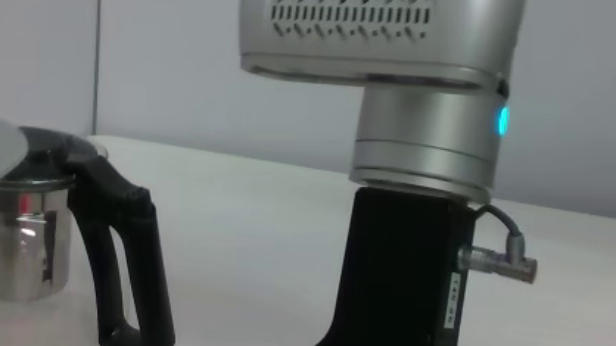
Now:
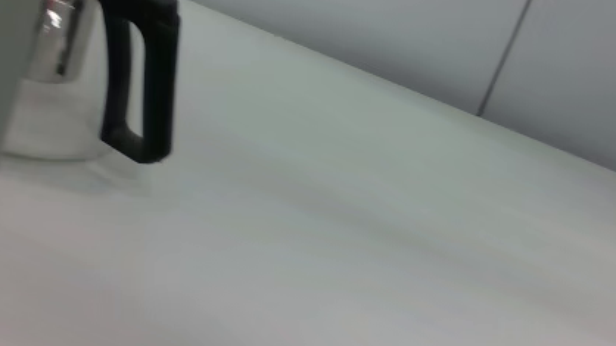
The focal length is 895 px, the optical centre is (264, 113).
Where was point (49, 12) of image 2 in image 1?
[22, 230]
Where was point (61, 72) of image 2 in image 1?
[48, 278]
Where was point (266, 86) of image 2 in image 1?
[261, 224]
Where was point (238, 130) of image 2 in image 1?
[240, 285]
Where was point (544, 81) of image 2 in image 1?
[536, 151]
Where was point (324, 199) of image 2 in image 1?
hidden
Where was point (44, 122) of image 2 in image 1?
[41, 338]
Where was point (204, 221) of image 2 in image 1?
out of view
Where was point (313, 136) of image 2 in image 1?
[318, 270]
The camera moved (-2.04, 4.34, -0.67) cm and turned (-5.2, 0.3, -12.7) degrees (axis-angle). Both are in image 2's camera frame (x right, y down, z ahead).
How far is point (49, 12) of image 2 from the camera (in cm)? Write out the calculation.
Same point in image 1: (22, 230)
Lens distortion: small
With the camera's turn undone = (22, 230) rotated by (5.2, -0.3, 12.7) degrees = (7, 93)
Parallax in y = 93 - 12 = 81 px
Pixels from centre = 93 - 113 = -20 px
Depth = (focal length * move down - pixels from centre * move ahead) / parallax = (895 * 4.34 - (-20) * (-0.67)) / 81 = (3884.3 - 13.4) / 81 = 3870.9 / 81 = 47.8 cm
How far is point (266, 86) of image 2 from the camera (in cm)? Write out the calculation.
Same point in image 1: (261, 224)
Lens distortion: small
With the camera's turn undone = (261, 224) rotated by (5.2, -0.3, 12.7) degrees = (241, 139)
Parallax in y = 139 - 86 = 53 px
Pixels from centre = 139 - 113 = 26 px
Depth = (focal length * move down - pixels from centre * move ahead) / parallax = (895 * 4.34 - 26 * (-0.67)) / 53 = (3884.3 - (-17.42)) / 53 = 3901.72 / 53 = 73.6 cm
